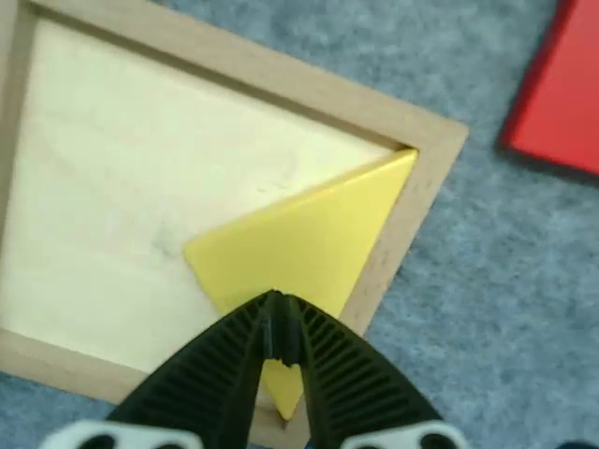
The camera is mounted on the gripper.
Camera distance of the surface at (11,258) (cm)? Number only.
12.7
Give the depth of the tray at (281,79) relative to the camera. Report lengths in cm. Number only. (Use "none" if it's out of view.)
10.2
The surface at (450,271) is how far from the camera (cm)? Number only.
12.6
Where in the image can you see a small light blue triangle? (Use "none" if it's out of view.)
none
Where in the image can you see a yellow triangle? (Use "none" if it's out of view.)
(300,235)
